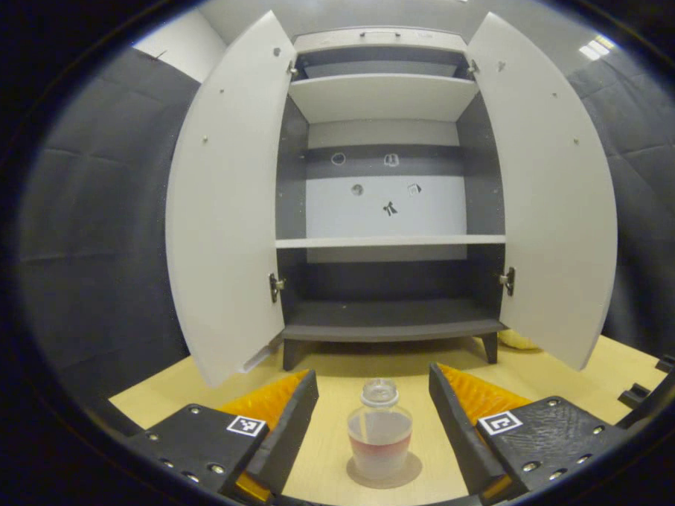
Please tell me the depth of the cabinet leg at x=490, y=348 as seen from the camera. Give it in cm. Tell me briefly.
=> 41.1 cm or so.
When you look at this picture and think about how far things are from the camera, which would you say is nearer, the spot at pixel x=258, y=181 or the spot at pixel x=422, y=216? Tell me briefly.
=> Pretty sure it's the spot at pixel x=258, y=181.
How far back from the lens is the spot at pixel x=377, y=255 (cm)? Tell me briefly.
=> The camera is 65.8 cm from the spot at pixel x=377, y=255.
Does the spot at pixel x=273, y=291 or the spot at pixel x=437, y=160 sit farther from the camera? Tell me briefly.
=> I think the spot at pixel x=437, y=160.
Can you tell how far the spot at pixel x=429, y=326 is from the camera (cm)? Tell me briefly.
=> Its depth is about 42.8 cm.
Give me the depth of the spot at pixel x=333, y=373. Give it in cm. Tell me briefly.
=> The camera is 47.2 cm from the spot at pixel x=333, y=373.
